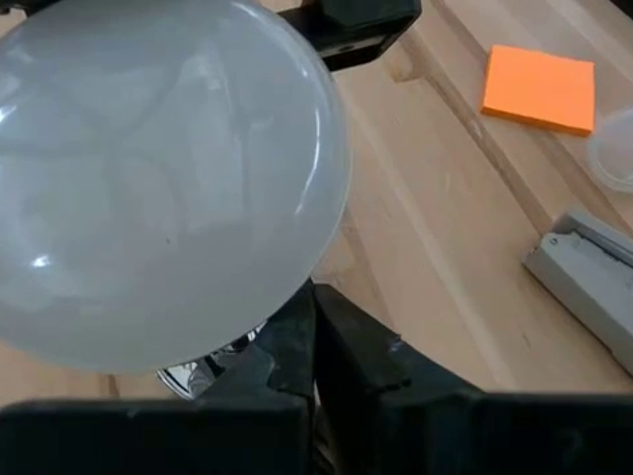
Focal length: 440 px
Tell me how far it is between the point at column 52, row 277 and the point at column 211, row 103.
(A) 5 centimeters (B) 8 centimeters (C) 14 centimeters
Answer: A
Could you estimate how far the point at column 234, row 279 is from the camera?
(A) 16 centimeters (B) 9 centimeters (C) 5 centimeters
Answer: B
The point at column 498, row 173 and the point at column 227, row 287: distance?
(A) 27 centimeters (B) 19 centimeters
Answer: A
